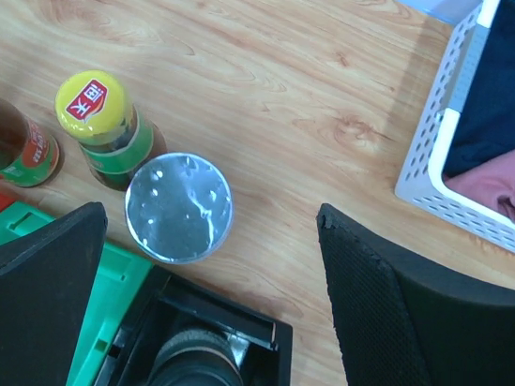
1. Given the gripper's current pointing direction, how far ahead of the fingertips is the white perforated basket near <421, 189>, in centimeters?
10.7 centimeters.
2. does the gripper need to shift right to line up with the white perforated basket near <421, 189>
Yes.
